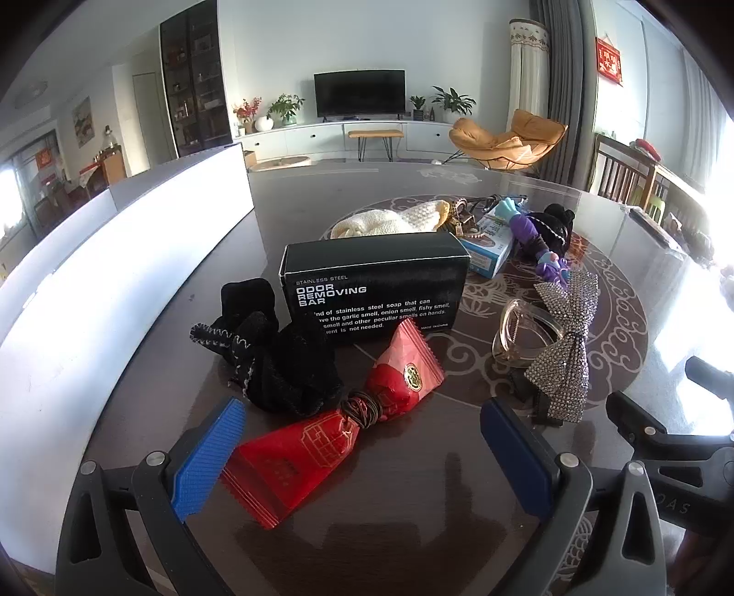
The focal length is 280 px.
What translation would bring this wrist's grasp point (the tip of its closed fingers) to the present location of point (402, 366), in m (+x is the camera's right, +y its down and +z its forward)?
(0.021, -0.010, 0.008)

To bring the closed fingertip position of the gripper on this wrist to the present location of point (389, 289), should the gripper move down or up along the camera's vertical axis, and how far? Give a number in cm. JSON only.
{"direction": "up", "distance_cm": 5.1}

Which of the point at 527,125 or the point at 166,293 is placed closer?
the point at 166,293

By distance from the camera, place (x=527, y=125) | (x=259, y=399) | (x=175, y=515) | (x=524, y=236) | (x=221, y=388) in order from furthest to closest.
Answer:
(x=527, y=125) → (x=524, y=236) → (x=221, y=388) → (x=259, y=399) → (x=175, y=515)

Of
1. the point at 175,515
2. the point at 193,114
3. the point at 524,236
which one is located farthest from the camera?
the point at 193,114

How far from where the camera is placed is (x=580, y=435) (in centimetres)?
12.3

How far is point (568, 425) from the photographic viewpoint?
0.426 ft

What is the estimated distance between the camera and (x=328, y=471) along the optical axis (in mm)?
113

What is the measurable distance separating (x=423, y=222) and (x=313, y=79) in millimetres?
3024

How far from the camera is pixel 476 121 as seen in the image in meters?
2.23

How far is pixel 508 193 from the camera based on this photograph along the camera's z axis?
1.331 feet

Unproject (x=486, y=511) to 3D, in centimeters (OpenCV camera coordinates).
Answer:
(6.2, 9.6, 10.5)

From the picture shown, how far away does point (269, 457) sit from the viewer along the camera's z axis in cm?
11.0

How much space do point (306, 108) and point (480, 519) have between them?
320.1cm

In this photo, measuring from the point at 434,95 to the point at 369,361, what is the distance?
3048 mm

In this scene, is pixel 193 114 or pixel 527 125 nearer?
pixel 527 125

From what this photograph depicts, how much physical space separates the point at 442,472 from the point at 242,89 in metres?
3.44

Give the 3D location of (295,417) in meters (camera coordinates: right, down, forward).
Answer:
(-0.037, 0.058, 0.152)

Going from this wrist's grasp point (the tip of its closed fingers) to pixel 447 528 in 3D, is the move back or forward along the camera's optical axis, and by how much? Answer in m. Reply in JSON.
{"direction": "back", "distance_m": 0.028}

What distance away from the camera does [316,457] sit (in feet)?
0.37

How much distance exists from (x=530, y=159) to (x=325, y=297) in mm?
2117

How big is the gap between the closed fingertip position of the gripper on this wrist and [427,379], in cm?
4.1

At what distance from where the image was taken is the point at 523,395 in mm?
150

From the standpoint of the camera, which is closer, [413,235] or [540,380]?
[540,380]

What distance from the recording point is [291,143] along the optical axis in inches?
96.75

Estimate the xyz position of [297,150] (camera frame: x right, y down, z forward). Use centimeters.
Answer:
(-64.5, -171.6, 251.0)

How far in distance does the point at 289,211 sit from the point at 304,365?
0.29 metres
